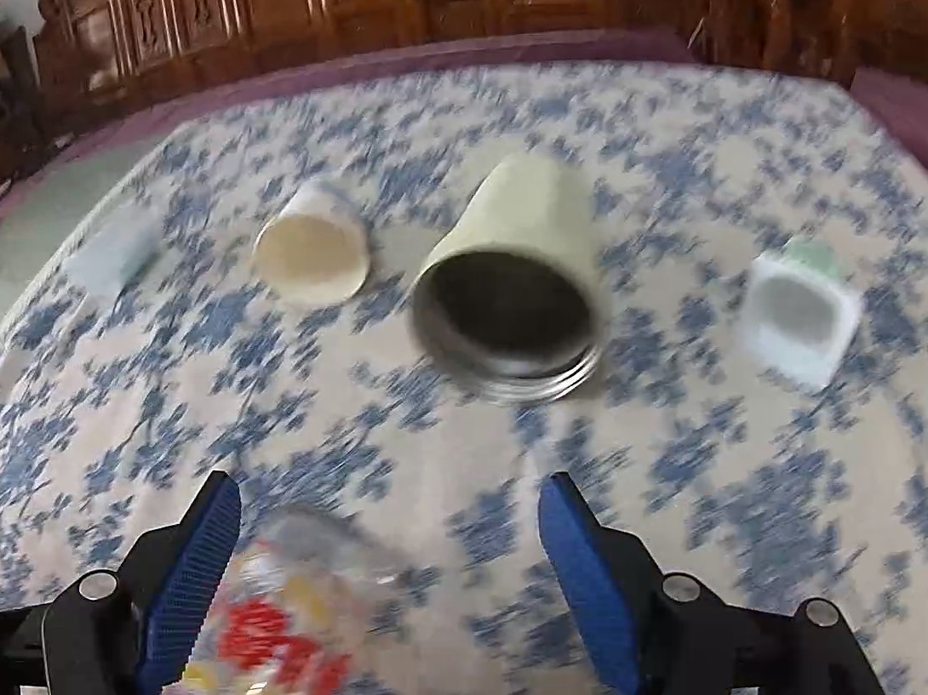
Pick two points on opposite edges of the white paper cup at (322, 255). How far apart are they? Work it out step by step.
Physical size ≈ 7.2 cm
Edges: (278, 213), (359, 290)
Size in the image = √((359 − 278)² + (290 − 213)²) = 112 px
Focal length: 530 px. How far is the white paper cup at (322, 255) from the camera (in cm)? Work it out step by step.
Depth = focal length × physical size ÷ size in the image = 530 × 7.2 ÷ 112 = 34.1 cm
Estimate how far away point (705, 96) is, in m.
0.462
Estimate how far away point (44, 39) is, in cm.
137.8
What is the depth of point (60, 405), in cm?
34.4
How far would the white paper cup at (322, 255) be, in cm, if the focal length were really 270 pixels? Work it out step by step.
Depth = focal length × physical size ÷ size in the image = 270 × 7.2 ÷ 112 = 17.4 cm
